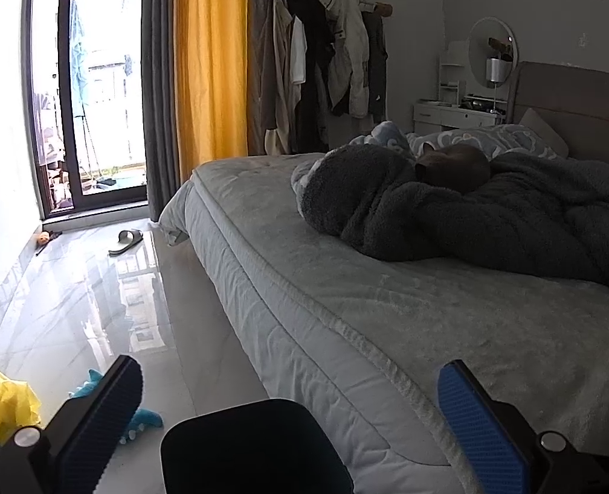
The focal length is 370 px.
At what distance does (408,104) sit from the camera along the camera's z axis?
102.41 inches

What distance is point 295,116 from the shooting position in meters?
1.96

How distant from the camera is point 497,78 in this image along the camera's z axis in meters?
2.03

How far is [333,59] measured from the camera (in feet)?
6.66

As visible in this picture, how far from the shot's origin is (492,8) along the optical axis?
2038 millimetres

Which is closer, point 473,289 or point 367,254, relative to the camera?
point 473,289

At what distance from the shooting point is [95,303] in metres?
1.23

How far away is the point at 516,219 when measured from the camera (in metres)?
0.58

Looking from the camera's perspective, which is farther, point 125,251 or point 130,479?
point 125,251

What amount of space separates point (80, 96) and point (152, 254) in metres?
1.22

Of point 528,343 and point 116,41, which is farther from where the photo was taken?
point 116,41

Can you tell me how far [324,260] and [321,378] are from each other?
8.20 inches

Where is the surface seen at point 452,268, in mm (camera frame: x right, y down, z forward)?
(247, 35, 585)

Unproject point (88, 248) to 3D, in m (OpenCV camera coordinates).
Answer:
(-1.104, 0.003, 1.675)

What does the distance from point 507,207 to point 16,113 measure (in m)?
2.23

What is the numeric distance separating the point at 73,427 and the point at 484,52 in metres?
3.00

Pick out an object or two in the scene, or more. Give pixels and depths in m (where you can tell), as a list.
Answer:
- cat (454,164): 0.707 m
- white tile floor (97,291): 1.304 m
- glass balcony door (91,56)

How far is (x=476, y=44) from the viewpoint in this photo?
2.28m
